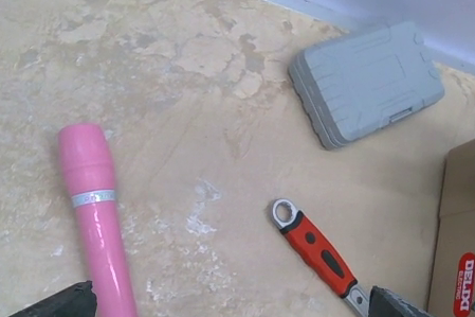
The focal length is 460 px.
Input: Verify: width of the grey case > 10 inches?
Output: no
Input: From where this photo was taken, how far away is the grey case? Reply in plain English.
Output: In this image, the depth of the grey case is roughly 21.0 inches.
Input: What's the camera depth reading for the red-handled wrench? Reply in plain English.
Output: In this image, the depth of the red-handled wrench is roughly 19.7 inches.
